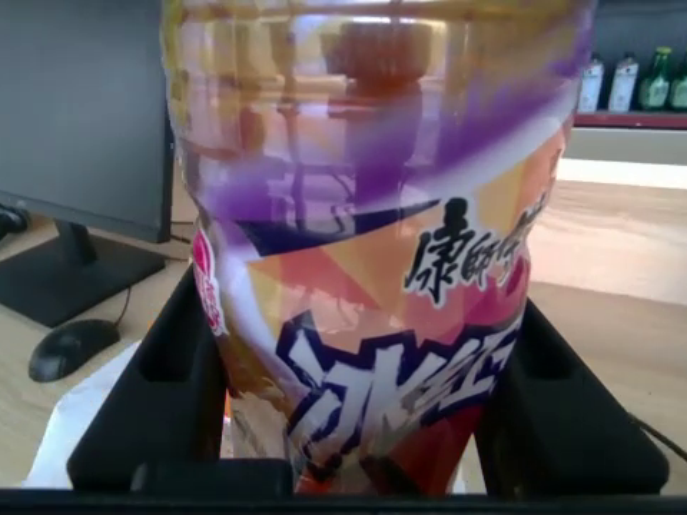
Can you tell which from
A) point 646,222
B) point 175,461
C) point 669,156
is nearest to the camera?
point 175,461

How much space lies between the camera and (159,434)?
6.8 centimetres

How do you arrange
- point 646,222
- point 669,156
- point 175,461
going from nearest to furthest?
1. point 175,461
2. point 669,156
3. point 646,222

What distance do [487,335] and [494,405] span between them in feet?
0.062

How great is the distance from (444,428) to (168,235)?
1.333 feet

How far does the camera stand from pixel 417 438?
0.270 feet

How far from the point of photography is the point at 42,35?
1.533 ft

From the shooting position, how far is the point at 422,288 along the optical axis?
67 millimetres

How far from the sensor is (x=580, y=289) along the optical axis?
554 mm

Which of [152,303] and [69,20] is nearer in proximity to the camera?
[69,20]

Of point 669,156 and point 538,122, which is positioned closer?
point 538,122

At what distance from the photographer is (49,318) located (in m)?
0.495

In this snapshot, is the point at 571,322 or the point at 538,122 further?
the point at 571,322

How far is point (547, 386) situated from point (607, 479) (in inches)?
0.67

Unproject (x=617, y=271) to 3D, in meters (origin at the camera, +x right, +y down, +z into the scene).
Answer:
(0.296, 0.015, 0.529)

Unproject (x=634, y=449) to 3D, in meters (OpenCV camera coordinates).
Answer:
(0.042, 0.028, 0.070)

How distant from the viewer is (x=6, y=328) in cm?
48.9

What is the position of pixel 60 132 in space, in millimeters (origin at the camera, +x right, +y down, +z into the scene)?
(-309, -137, 478)

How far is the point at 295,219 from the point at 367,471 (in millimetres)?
50

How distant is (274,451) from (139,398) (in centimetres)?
2.9

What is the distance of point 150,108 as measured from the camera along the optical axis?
40.7 centimetres

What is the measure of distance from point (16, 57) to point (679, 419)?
2.419 feet

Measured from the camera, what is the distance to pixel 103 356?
0.448m
